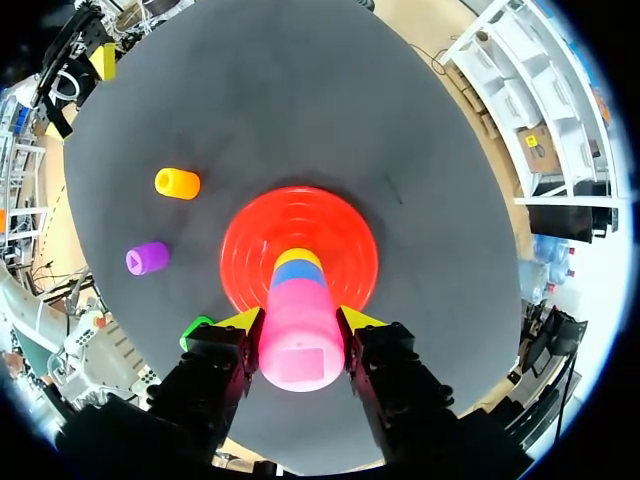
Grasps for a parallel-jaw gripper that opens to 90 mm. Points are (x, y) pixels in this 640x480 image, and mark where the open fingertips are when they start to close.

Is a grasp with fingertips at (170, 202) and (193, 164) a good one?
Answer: Yes

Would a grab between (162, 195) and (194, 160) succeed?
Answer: Yes

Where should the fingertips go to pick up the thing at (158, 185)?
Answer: [[176, 206], [187, 161]]

